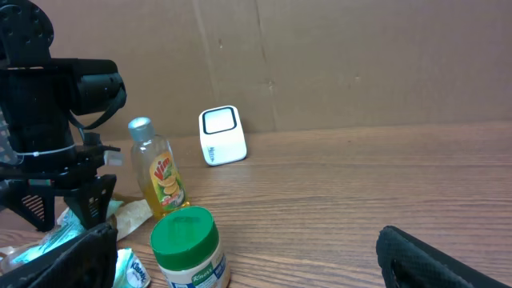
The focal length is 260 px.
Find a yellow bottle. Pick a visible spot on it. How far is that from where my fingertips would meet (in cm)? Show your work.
Where the fingertips would meet: pixel (253, 238), depth ≈ 9.5 cm
Yellow bottle: pixel (158, 179), depth ≈ 37.2 cm
Forward = object depth - fingertip depth = 37.2 - 9.5 = 27.7 cm
Right of the fingertips ≈ -13.6 cm
Down from the fingertips ≈ 1.8 cm
Distance = sqrt(forward^2 + right^2 + down^2) = sqrt(27.7^2 + (-13.6)^2 + 1.8^2) = 30.9 cm
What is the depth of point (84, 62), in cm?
30.6
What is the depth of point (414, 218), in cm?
32.7
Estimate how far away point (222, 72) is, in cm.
62.8
